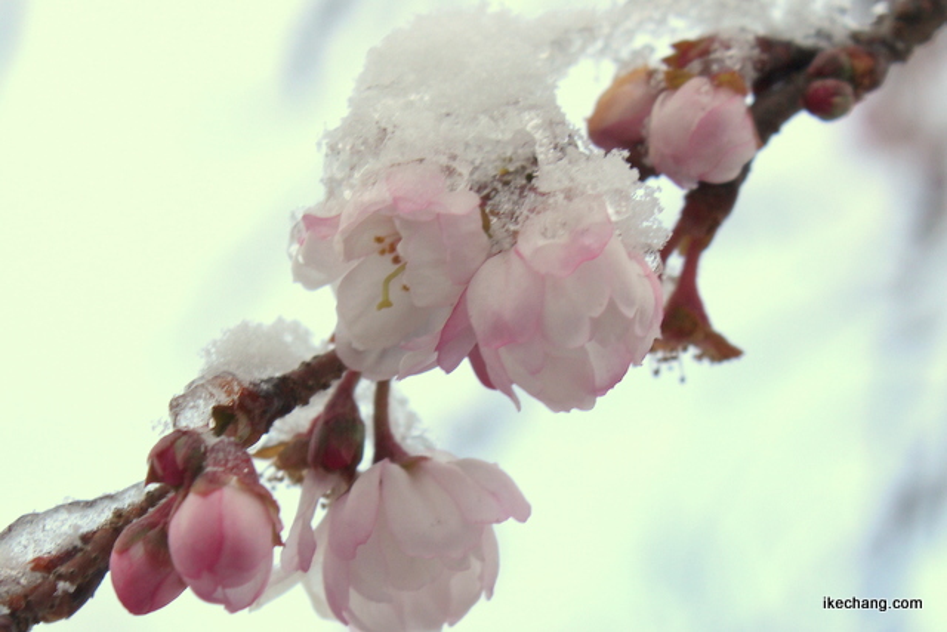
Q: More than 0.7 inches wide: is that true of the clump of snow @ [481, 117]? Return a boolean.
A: true
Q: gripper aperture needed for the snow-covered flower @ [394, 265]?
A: ~0.7 inches
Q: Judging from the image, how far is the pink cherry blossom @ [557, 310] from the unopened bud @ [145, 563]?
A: ~1.9 inches
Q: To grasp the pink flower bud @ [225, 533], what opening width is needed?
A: ~0.4 inches
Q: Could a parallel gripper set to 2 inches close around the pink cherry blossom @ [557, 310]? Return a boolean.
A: true
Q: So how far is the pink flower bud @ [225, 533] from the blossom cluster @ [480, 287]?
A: ~1.3 inches
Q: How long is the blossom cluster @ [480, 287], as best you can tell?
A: ~1.4 inches
